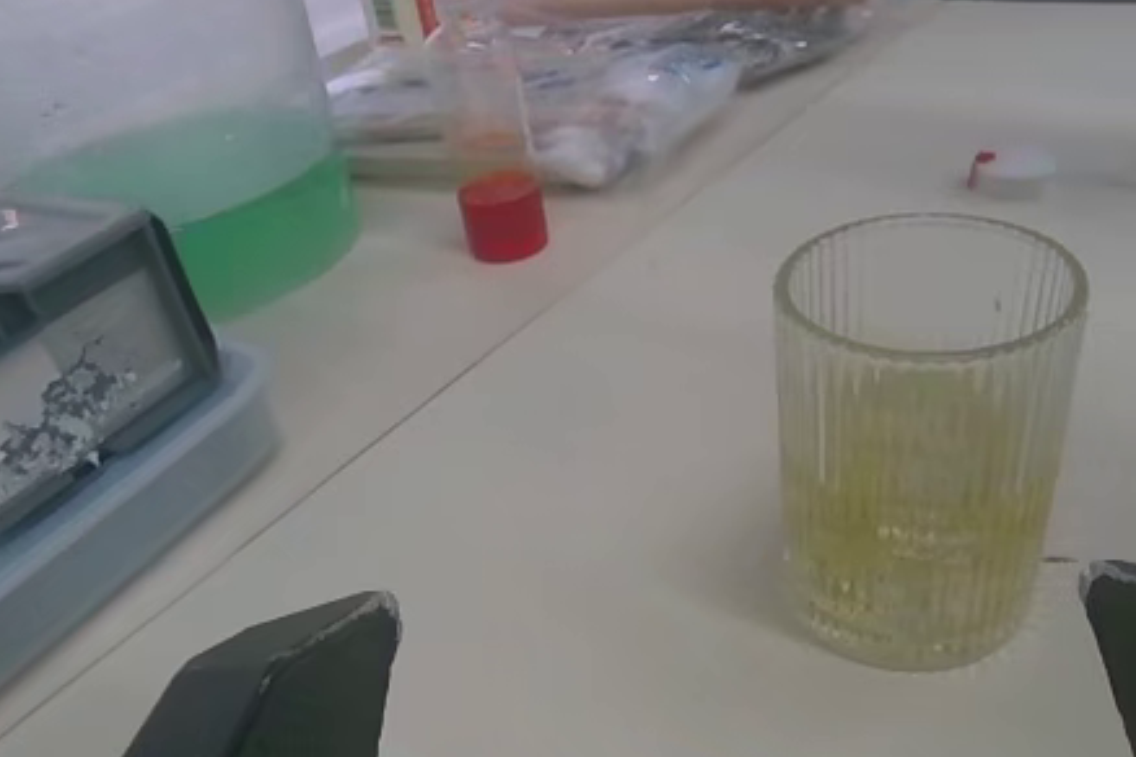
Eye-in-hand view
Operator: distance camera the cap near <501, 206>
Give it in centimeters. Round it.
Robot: About 45 centimeters.
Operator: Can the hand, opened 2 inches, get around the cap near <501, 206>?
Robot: yes
